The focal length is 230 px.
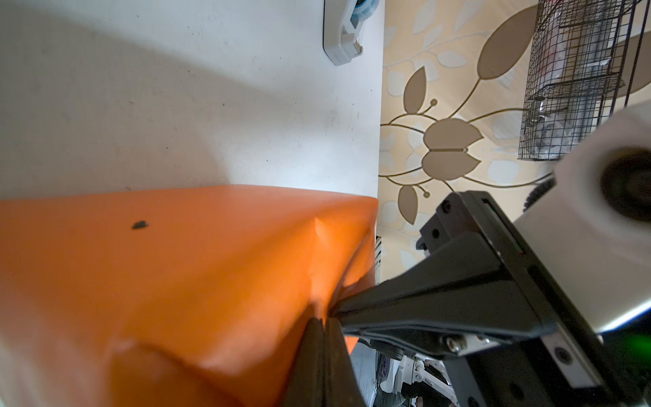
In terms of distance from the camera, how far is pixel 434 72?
0.585m

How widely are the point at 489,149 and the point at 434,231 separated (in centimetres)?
53.1

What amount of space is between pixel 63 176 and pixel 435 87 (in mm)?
690

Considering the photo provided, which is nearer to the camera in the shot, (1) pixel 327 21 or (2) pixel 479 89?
(1) pixel 327 21

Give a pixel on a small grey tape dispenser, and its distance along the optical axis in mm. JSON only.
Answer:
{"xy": [343, 31], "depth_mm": 312}

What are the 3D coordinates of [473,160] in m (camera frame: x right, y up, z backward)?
(0.378, 0.101, -0.576)

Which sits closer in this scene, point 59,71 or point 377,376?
point 59,71

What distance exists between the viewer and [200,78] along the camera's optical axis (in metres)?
0.171

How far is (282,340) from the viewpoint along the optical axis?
2.92 inches

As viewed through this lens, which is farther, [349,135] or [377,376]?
[377,376]

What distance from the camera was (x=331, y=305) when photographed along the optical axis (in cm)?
10.6

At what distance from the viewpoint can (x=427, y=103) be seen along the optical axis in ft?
1.985

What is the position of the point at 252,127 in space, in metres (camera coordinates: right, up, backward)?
(-0.070, 0.068, -0.218)

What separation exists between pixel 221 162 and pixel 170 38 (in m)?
0.084

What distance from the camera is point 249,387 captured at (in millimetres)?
64

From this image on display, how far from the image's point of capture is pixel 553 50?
384 mm

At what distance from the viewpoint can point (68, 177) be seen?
0.116 meters

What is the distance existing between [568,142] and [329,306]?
1.671 ft

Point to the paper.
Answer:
[176,264]
